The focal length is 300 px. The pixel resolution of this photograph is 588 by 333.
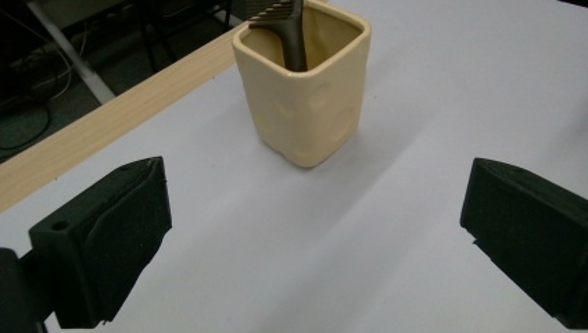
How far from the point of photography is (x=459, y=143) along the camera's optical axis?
0.284 m

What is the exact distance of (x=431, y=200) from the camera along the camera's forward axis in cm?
25.2

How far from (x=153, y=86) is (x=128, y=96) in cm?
3.4

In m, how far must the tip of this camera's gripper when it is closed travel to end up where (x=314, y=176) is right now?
0.162

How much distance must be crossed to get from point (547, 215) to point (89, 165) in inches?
13.97

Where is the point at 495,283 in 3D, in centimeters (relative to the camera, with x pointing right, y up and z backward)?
(14.4, -8.3, -21.1)

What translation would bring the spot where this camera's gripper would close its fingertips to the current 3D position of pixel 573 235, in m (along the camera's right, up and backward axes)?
(0.046, -0.007, 0.052)

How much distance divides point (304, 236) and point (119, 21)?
1.991 m

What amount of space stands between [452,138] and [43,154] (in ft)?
1.477

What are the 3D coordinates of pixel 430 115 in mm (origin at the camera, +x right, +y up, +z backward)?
(141, 51, -306)

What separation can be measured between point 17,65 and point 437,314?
6.645 ft

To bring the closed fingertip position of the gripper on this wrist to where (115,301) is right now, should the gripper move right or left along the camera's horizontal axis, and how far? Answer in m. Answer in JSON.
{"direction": "left", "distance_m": 0.051}

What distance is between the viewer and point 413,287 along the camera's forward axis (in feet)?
0.701

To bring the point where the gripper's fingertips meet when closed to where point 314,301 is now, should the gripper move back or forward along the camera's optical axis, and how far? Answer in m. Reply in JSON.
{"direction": "forward", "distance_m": 0.101}

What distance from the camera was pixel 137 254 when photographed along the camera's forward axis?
0.252ft

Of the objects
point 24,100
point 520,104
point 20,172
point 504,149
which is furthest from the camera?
point 24,100

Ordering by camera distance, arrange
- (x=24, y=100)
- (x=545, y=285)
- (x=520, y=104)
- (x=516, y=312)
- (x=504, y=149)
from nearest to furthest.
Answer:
(x=545, y=285) → (x=516, y=312) → (x=504, y=149) → (x=520, y=104) → (x=24, y=100)

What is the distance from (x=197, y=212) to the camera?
10.32 inches

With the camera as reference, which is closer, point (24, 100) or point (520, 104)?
point (520, 104)

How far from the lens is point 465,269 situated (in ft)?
0.715

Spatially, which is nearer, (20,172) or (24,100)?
(20,172)

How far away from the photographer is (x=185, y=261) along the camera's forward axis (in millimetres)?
238

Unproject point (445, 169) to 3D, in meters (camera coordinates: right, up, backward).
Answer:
(0.137, -0.004, -0.268)

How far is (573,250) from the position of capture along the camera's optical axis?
0.199ft

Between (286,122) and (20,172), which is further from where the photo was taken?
(20,172)

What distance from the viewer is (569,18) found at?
38.1cm

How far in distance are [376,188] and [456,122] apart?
0.115 metres
